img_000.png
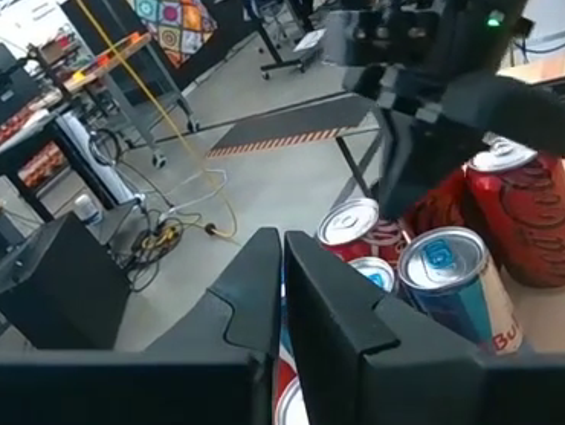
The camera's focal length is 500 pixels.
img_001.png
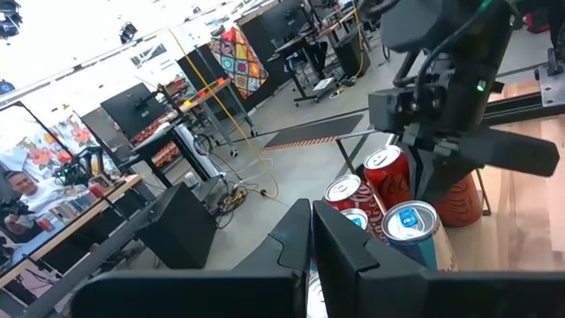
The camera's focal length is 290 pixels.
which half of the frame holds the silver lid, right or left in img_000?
right
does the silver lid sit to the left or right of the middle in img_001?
right
